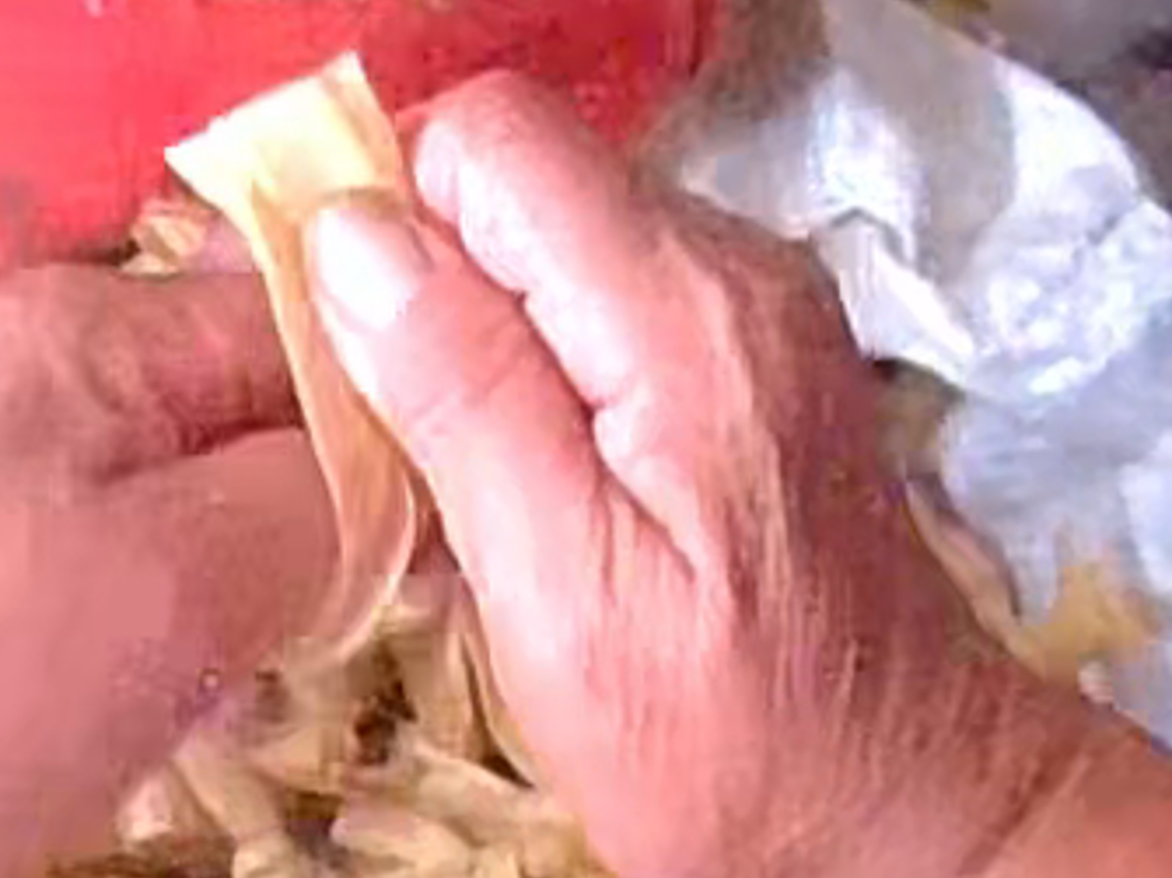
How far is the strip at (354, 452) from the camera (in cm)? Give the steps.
Edges: (238, 105), (386, 620)
Actual size ≈ 6.6 cm
Size in pixels = √((386 − 238)² + (620 − 105)²) = 536 px
Focal length ≈ 2310 px
Distance from the camera = focal length × actual size / size in pixels = 2310 × 6.6 / 536 = 28.4 cm
